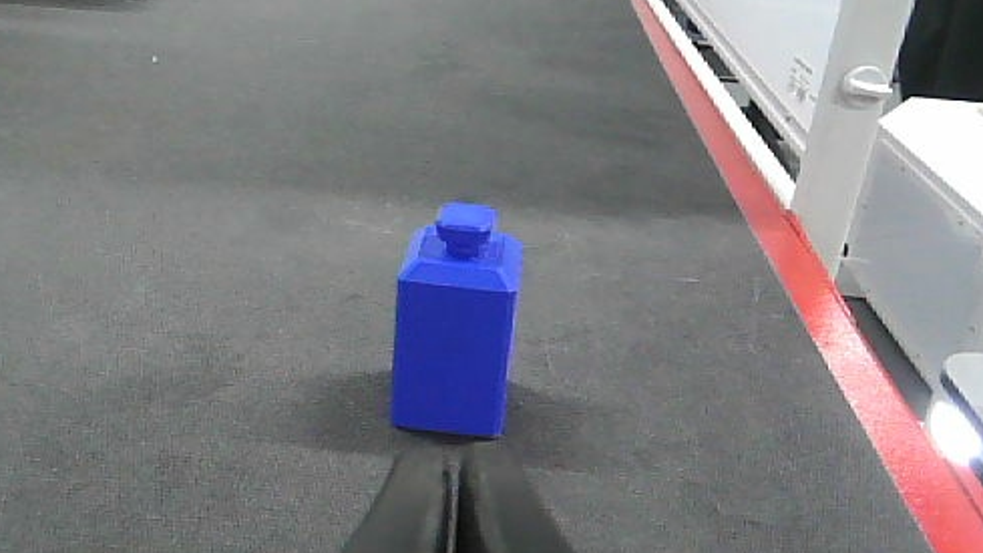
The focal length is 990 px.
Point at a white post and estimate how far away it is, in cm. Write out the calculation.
Position in the image: (865, 25)
Edge pixels: (832, 34), (898, 51)
Apparent size = √((898 - 832)² + (51 - 34)²) = 68 px
True size ≈ 3.9 cm
Distance from the camera = focal length × true size / apparent size = 990 × 3.9 / 68 = 56.8 cm
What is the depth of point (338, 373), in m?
0.439
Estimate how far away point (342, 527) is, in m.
0.352
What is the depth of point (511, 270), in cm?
38.0
